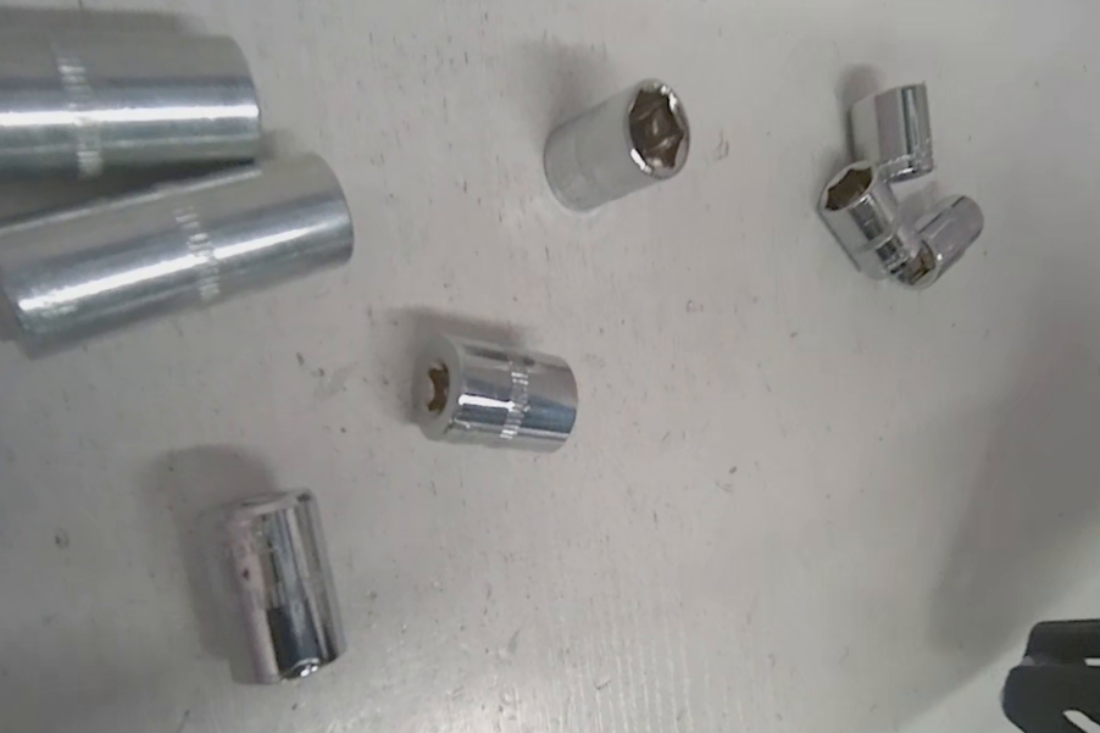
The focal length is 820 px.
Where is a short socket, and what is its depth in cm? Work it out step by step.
Position in the image: (496, 394)
Opposite edges: (415, 382), (577, 413)
Span in the image = √((577 − 415)² + (413 − 382)²) = 165 px
Real span ≈ 3.0 cm
Distance from the camera = focal length × real span / span in the image = 820 × 3.0 / 165 = 14.9 cm
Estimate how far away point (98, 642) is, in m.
0.12
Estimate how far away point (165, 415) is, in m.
0.13
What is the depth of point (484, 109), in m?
0.16
